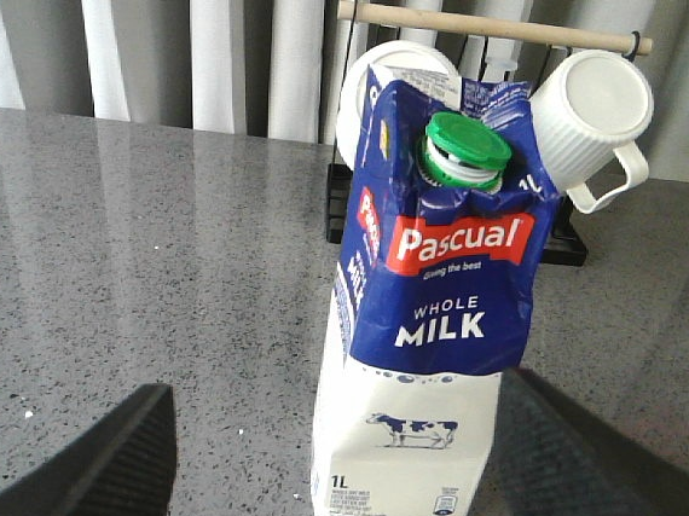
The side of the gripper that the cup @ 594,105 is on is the right.
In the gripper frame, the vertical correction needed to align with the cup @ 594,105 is 3.0 centimetres up.
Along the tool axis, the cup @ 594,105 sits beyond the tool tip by 33.2 centimetres.
